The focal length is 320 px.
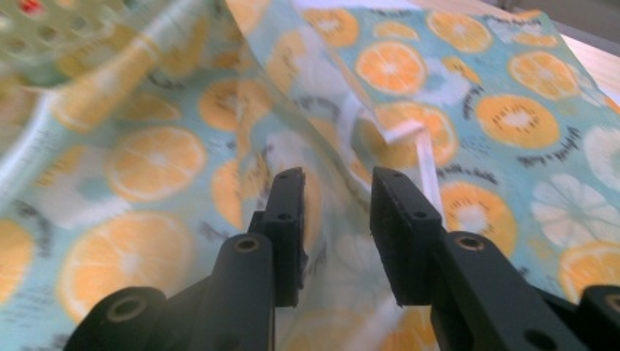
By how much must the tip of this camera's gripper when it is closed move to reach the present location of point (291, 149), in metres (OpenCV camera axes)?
(-0.017, -0.018, 0.028)

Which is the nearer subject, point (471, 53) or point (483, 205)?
point (483, 205)

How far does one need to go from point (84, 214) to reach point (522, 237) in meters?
0.190

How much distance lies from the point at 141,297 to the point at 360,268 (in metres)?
0.078

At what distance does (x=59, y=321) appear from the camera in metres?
0.098

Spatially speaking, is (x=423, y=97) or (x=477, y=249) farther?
(x=423, y=97)

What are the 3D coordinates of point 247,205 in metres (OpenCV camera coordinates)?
(-0.026, 0.013, 0.137)

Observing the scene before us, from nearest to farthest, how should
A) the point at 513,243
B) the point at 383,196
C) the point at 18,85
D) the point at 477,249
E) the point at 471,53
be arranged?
the point at 477,249, the point at 383,196, the point at 513,243, the point at 18,85, the point at 471,53

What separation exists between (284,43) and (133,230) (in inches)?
4.13

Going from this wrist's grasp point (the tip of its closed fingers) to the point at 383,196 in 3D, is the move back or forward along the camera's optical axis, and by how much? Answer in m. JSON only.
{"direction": "back", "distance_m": 0.023}

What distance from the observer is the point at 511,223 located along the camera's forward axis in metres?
0.150

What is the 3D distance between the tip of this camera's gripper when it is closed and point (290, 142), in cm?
4.1

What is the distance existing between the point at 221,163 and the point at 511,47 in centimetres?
20.9

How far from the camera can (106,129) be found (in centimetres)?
14.9

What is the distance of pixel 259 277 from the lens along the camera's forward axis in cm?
5.8

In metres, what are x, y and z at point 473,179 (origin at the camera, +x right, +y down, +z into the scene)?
(0.084, 0.002, 0.163)

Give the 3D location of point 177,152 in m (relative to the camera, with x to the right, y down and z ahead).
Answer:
(-0.065, -0.011, 0.157)

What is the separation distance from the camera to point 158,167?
0.486 ft

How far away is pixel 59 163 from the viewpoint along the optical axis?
0.132 metres

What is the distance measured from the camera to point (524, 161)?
17.1cm

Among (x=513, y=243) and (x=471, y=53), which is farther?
(x=471, y=53)

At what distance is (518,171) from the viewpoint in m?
0.168

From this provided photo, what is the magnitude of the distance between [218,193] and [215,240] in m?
0.024

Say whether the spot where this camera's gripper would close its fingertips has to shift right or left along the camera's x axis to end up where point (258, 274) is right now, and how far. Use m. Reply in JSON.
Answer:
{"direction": "left", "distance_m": 0.018}

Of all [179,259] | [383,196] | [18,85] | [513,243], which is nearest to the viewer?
[383,196]

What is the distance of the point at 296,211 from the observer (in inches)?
3.08
